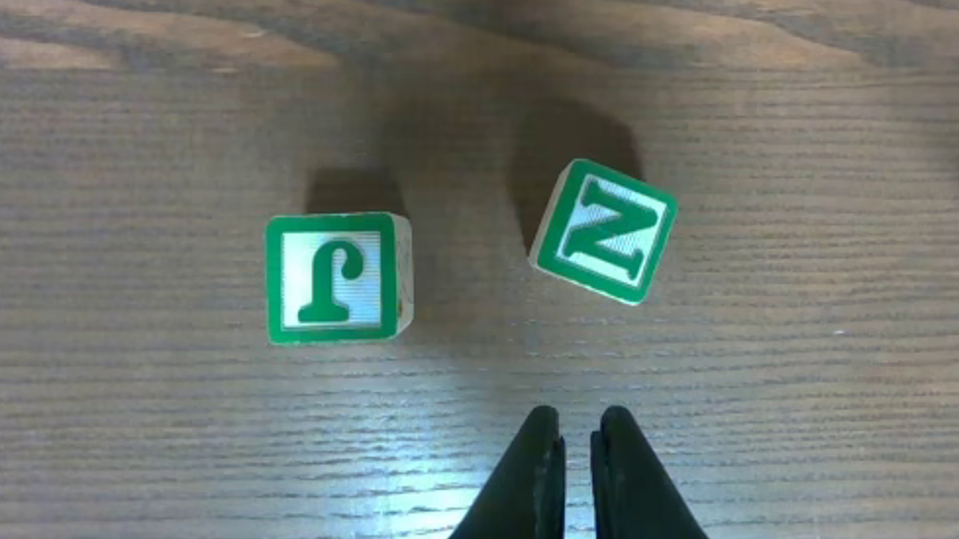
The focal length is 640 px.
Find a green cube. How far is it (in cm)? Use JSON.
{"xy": [340, 255], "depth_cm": 14.9}
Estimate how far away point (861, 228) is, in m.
0.198
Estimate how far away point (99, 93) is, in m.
0.173
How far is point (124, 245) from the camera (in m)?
0.172
